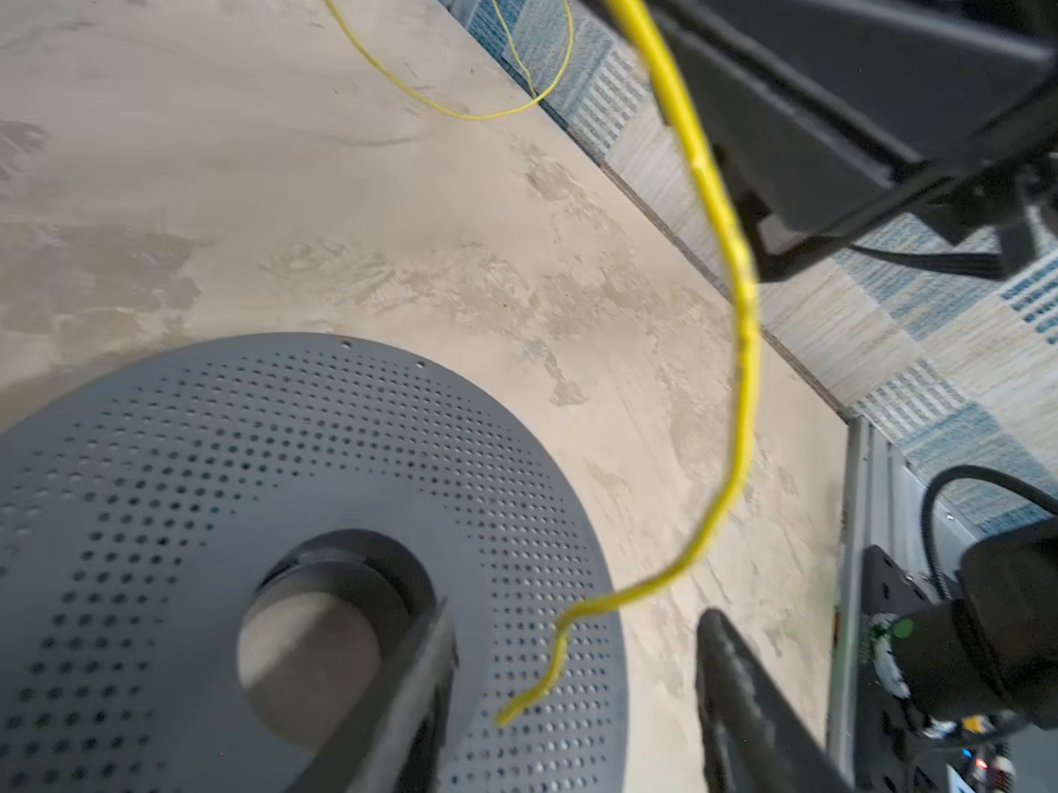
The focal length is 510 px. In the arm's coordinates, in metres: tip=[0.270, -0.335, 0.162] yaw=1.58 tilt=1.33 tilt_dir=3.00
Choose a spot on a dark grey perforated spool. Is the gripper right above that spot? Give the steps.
Dark grey perforated spool: at (72, 572)
Going straight down, the gripper lands at: (360, 785)
Gap right in the image ≈ -0.094 m
Gap up in the image ≈ 0.023 m
Image right, in the arm's axes = (cos(yaw), sin(yaw)) = (cos(1.58), sin(1.58)) = (-0.009, 1.000)
Image up, in the arm's axes = (-sin(yaw), cos(yaw)) = (-1.000, -0.009)
Move = gap right × image right + gap up × image up = -0.094 × (-0.009, 1.000) + 0.023 × (-1.000, -0.009) = (-0.022, -0.094) m
New position = tip + move = (0.270, -0.335) + (-0.022, -0.094) = (0.248, -0.429) m
Distance to move = √((-0.022)² + (-0.094)²) = 0.097 m
Lined up (within 0.02 m)? 0.097 ≥ 0.02, so no
